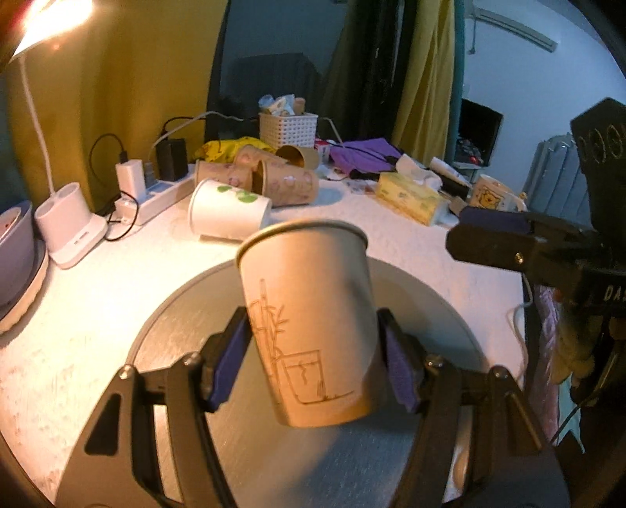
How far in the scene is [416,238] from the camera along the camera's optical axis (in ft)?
1.06

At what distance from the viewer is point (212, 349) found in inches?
3.21

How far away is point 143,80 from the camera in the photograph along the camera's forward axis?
0.22 meters

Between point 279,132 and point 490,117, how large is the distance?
168.3 cm

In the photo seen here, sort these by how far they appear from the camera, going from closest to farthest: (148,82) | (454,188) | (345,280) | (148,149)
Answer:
(345,280) → (148,82) → (148,149) → (454,188)

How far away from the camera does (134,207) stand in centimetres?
26.3

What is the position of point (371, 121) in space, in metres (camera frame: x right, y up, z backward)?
(0.273, 0.604, -0.958)

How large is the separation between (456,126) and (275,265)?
122.9 centimetres

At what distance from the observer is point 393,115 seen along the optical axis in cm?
92.0

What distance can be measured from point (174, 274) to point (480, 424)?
0.26 m

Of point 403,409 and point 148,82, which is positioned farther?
point 148,82

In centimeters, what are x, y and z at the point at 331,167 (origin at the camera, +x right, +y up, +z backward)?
(4.5, 19.1, -50.5)

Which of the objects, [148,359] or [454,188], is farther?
[454,188]

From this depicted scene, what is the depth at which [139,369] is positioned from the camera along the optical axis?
0.13 meters

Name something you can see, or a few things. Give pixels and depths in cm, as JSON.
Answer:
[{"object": "tissue pack", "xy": [411, 197], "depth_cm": 35.4}, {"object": "tan paper cup", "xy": [309, 313], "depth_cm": 8.5}, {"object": "round grey plate", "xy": [423, 309], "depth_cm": 21.7}]

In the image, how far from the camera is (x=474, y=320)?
0.21m

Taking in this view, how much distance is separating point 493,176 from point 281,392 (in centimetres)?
218.3

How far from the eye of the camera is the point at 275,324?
0.09m
